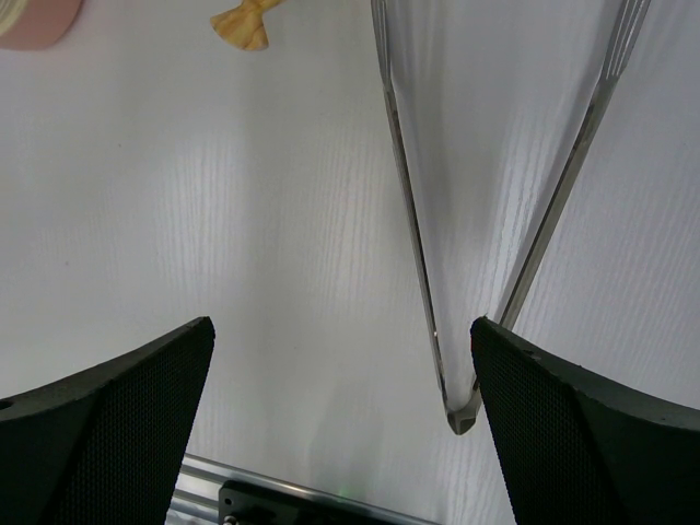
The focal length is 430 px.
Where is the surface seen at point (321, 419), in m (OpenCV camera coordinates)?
(-0.022, 0.117, 0.326)

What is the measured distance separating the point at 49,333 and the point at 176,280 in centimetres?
14.8

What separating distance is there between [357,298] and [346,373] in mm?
59

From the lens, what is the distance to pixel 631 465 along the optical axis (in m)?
0.07

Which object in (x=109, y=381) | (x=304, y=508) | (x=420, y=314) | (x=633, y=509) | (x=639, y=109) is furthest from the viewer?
(x=304, y=508)

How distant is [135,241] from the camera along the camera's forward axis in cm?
32.0

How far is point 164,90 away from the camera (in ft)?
0.92

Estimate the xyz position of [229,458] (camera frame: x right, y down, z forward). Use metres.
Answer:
(-0.103, 0.164, 0.362)

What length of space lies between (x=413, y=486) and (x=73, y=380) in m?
0.29

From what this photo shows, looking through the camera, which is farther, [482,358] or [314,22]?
[314,22]

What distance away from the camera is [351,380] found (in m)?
0.31

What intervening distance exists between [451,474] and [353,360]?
11.2 centimetres

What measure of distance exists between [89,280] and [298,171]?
0.20 meters

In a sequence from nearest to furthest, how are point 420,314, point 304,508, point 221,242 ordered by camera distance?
point 420,314, point 221,242, point 304,508

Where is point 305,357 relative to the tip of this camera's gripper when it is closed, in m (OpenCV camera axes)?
(-0.029, 0.046, 0.164)

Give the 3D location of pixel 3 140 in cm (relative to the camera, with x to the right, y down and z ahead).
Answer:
(-26.3, -9.5, 32.2)

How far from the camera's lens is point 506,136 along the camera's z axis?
0.24 meters

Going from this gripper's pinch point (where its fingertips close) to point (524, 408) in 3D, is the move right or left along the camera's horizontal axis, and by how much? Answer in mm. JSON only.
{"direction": "right", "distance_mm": 47}

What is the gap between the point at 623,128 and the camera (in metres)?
0.23

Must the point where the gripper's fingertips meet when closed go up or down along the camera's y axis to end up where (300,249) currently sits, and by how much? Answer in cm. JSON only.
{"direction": "up", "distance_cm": 3.1}

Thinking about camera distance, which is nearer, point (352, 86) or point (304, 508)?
point (352, 86)

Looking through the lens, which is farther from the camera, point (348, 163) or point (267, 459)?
point (267, 459)

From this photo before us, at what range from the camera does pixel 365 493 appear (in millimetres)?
337

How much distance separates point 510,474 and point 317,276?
0.639ft

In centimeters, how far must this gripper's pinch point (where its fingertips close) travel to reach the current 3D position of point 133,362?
6.7

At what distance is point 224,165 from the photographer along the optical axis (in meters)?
0.29

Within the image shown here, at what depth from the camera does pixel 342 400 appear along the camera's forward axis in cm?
31.7
